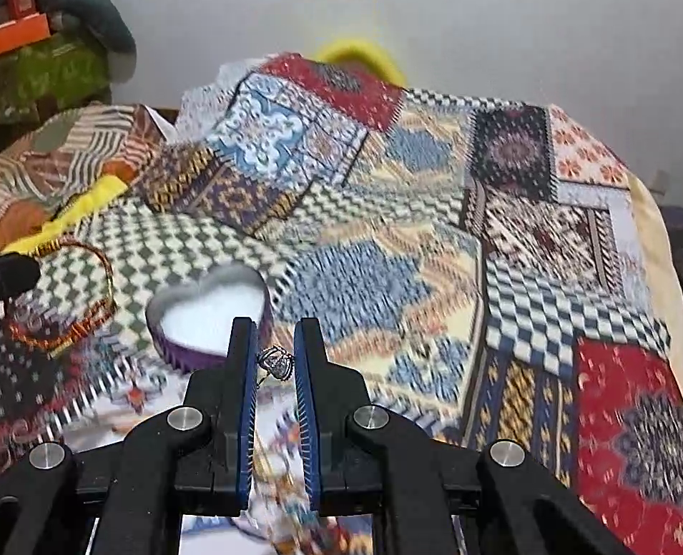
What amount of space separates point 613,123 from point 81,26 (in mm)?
1967

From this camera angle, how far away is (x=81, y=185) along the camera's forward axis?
85.6cm

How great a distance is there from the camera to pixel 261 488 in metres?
0.22

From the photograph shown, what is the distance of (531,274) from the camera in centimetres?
42.2

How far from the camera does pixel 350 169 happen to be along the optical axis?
62.2cm

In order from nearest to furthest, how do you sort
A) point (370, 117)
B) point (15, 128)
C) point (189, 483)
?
point (189, 483), point (370, 117), point (15, 128)

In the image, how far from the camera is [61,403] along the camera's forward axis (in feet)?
0.88

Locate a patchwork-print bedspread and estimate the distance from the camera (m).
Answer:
(532, 252), 0.459 m

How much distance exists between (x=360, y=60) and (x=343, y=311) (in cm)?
121.3

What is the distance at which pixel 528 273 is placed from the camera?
423 millimetres

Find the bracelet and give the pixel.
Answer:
(74, 295)

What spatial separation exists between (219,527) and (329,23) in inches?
57.23

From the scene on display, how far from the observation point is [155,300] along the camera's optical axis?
33.4 centimetres

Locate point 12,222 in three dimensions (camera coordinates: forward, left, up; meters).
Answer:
(0.659, 0.613, 0.088)

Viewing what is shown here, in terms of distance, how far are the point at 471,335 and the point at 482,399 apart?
50mm

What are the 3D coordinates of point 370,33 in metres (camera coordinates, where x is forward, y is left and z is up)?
(1.285, -0.121, 0.785)

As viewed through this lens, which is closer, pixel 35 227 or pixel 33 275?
pixel 33 275

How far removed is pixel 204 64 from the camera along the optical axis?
1464 millimetres

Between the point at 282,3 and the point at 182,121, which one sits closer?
the point at 182,121
